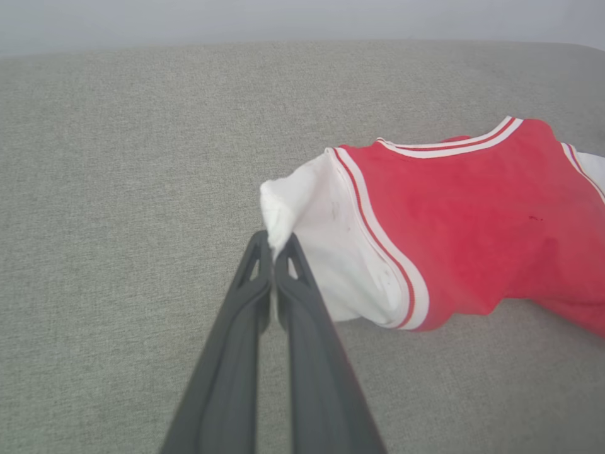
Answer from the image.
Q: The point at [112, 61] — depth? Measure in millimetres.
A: 315mm.
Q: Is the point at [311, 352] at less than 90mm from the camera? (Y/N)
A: Y.
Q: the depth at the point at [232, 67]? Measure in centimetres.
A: 32.8cm.
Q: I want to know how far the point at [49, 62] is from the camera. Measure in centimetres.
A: 30.4cm.
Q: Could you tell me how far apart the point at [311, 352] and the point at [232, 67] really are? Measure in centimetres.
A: 34.1cm.
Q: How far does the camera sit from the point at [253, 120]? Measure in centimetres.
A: 28.8cm.
